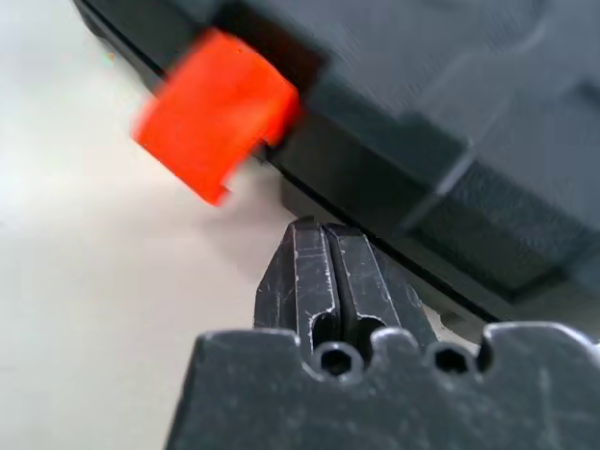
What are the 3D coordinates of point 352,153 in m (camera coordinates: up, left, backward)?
(0.016, -0.012, -0.087)

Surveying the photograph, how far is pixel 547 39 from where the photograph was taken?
0.10 meters

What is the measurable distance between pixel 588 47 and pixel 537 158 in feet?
0.17

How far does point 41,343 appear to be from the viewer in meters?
0.11

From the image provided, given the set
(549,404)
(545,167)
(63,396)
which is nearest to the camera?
(549,404)

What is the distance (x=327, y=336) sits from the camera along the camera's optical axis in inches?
2.58

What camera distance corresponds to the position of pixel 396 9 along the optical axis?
0.10 m

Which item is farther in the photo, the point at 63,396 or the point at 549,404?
the point at 63,396

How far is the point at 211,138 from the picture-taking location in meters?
0.09

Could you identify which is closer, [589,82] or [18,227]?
[589,82]

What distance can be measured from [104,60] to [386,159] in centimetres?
14.1

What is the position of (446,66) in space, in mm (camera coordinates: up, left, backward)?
(38, -36, -92)

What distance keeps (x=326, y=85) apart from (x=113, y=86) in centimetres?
11.2

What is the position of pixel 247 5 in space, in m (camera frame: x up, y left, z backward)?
(0.054, 0.013, -0.093)

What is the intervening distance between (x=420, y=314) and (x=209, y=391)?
0.127 ft

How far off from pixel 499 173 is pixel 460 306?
0.116 feet

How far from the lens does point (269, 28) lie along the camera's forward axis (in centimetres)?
9.3

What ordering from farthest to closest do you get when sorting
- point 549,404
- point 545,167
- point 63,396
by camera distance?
point 63,396, point 545,167, point 549,404

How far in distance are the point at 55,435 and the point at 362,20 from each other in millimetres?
138

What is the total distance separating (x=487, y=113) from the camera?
8.7 cm

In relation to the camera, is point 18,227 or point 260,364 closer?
point 260,364

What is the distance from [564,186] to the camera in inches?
3.17

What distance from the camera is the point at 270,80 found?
0.09 metres
